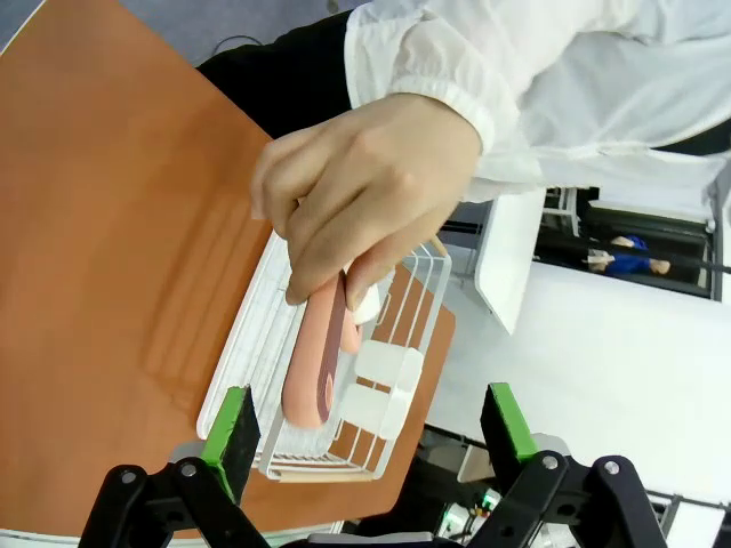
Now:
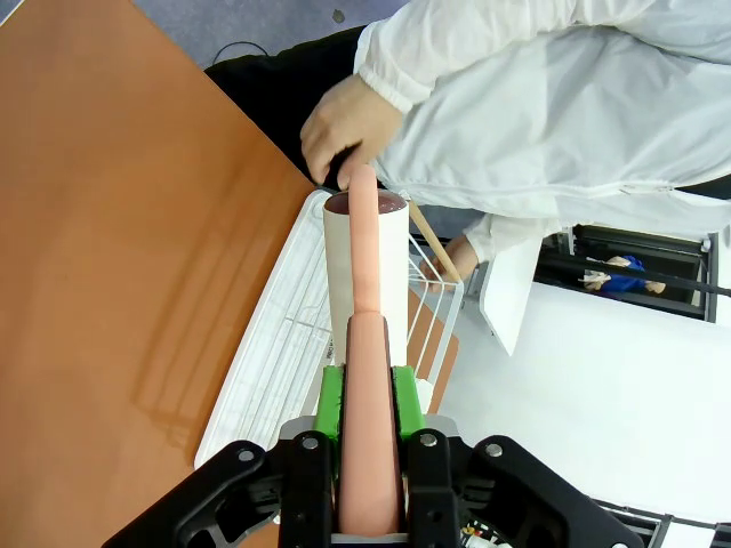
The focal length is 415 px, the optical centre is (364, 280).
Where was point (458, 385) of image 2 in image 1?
[461, 364]
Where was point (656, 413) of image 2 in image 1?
[657, 390]
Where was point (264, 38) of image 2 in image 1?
[259, 31]
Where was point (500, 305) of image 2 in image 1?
[498, 282]
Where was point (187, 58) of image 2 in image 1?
[178, 56]
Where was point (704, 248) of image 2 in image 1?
[708, 229]
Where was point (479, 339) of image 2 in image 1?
[481, 320]
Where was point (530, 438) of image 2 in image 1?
[532, 416]
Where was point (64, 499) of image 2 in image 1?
[75, 459]
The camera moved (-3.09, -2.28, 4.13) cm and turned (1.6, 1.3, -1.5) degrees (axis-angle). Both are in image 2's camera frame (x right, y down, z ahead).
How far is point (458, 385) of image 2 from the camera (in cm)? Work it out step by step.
Same point in image 1: (461, 364)
Lens distortion: small
Corrected for the turn = (461, 364) rotated by (-1.6, -1.3, 1.5) degrees = (449, 378)
Disparity in x = 449 − 458 = -9 px, too small to triangulate
Depth by eye ≈ 170.4 cm
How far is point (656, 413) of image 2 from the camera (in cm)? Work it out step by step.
Same point in image 1: (657, 390)
Lens distortion: too large to triangulate
Depth by eye ≈ 129.9 cm
